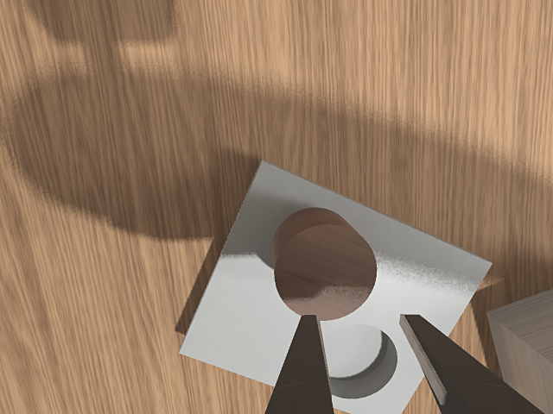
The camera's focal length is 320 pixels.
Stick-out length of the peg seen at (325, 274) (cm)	3 centimetres
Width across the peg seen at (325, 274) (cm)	5 centimetres
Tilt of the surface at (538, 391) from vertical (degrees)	0 deg
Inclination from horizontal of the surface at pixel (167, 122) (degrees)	0 deg
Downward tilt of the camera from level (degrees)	78 deg
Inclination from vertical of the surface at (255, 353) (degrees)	90 deg
